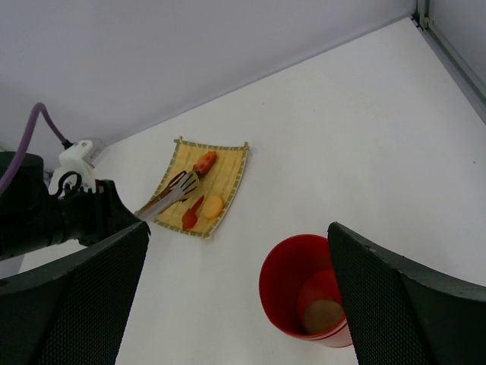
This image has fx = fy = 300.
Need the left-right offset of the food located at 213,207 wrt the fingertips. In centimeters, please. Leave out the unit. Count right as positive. -5.3
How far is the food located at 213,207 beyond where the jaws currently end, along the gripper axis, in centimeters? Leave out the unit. 26.1
